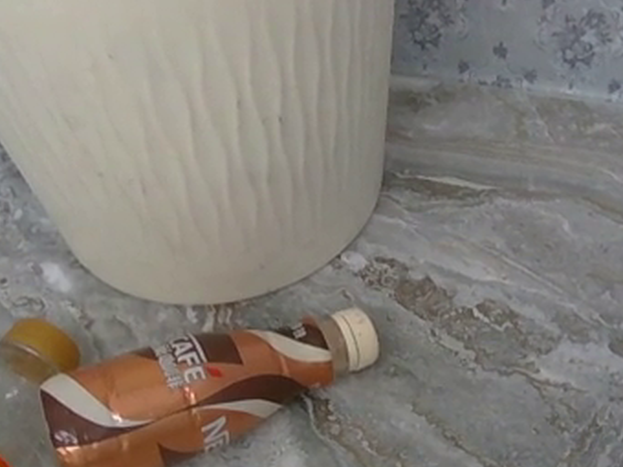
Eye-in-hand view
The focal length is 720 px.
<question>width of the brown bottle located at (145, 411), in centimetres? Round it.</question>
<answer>I'd put it at 5 centimetres.</answer>
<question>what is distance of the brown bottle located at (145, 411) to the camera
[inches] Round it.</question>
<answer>Somewhere near 13 inches.</answer>
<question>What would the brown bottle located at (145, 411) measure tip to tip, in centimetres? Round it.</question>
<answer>It's 16 centimetres long.</answer>
